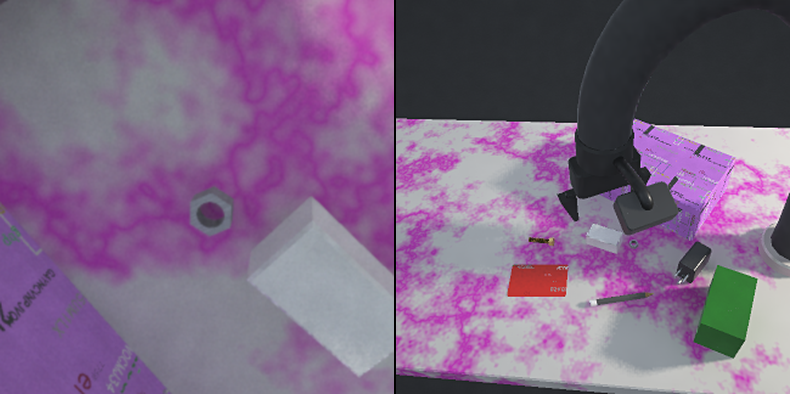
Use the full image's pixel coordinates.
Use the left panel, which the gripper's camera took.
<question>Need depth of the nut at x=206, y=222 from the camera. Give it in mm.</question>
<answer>179</answer>
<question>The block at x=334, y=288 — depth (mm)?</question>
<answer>159</answer>
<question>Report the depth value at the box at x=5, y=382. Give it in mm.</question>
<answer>152</answer>
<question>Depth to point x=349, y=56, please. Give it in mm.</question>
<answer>157</answer>
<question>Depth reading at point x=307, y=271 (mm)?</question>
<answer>158</answer>
